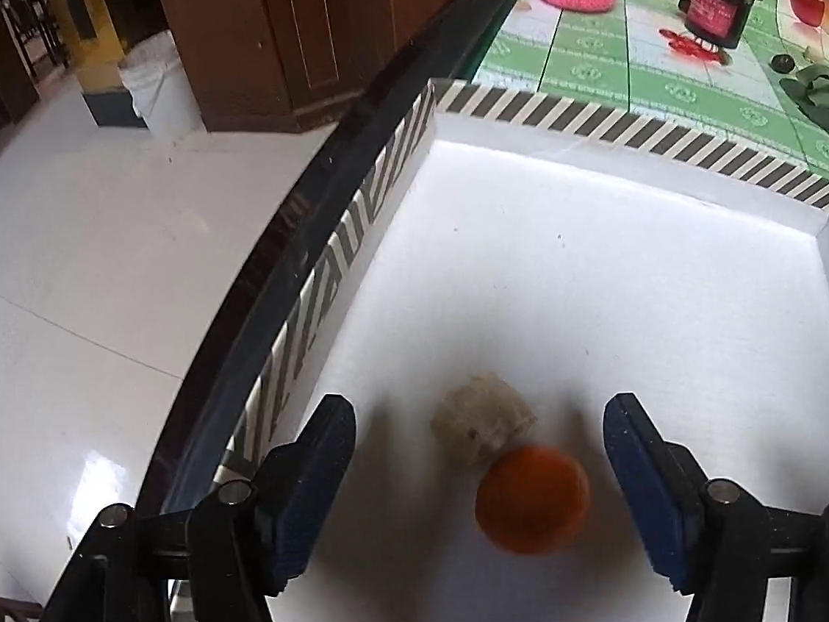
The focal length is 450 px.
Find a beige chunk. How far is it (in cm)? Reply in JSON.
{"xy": [486, 413], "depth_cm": 12.3}
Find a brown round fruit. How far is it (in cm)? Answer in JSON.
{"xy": [535, 493], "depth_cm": 11.5}
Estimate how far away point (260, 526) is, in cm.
6.6
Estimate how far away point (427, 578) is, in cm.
11.4
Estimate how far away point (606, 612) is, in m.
0.108
